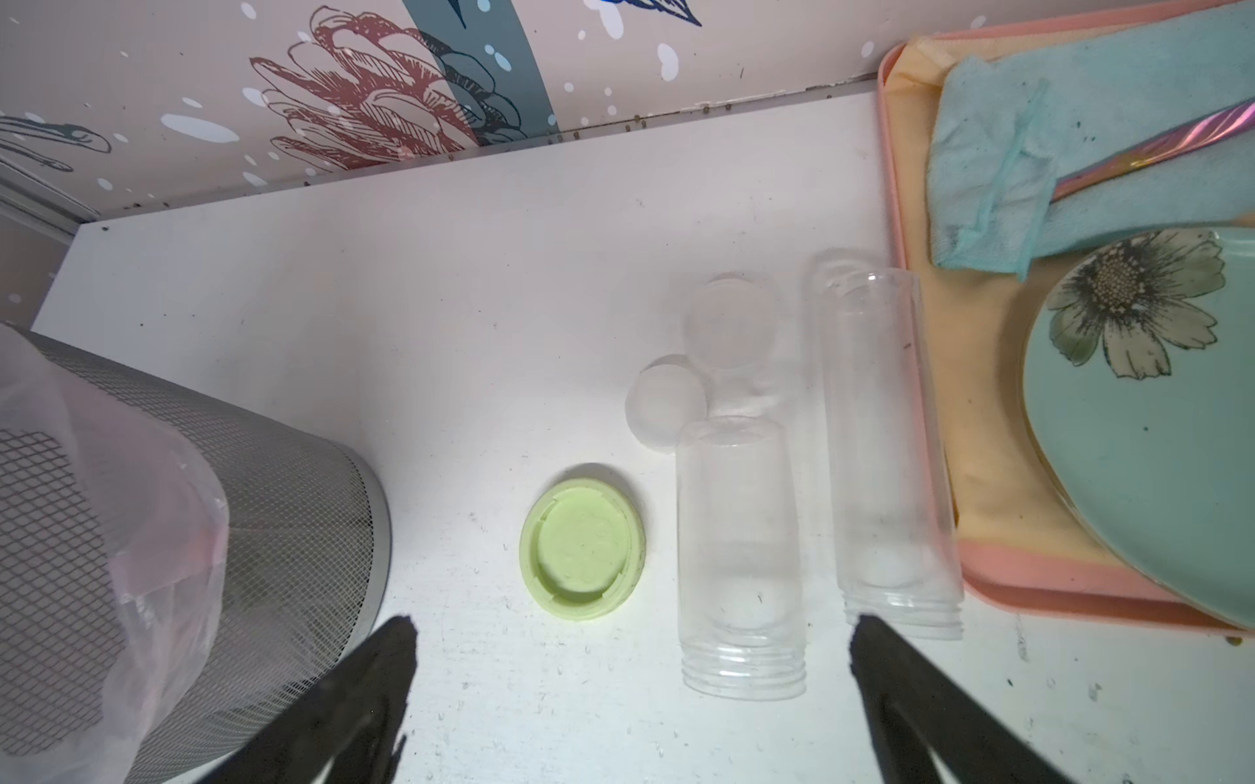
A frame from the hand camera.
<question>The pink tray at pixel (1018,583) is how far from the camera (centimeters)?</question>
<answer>Roughly 23.4 cm.</answer>
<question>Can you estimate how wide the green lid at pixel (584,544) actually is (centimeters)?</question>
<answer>About 8.1 cm across.</answer>
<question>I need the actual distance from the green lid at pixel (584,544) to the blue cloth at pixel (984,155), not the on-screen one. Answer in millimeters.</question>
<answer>About 362 mm.</answer>
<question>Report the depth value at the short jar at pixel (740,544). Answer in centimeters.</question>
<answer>It's 27.0 cm away.</answer>
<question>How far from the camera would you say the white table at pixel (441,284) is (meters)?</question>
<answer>0.383 m or so.</answer>
